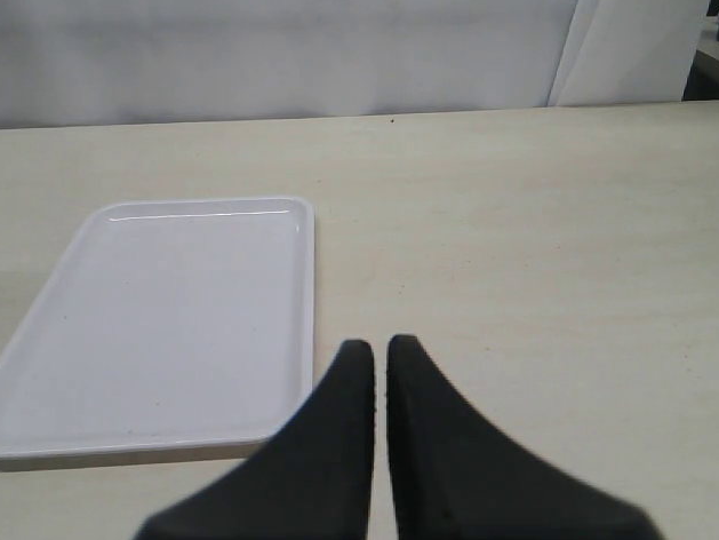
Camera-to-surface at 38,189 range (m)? 0.517 m
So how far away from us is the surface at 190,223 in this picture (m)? 0.466 m
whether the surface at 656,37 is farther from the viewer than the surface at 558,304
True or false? true
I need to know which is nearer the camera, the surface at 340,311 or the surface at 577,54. the surface at 340,311
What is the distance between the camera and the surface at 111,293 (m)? 0.395 m
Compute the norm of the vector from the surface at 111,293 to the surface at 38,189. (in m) 0.195 m
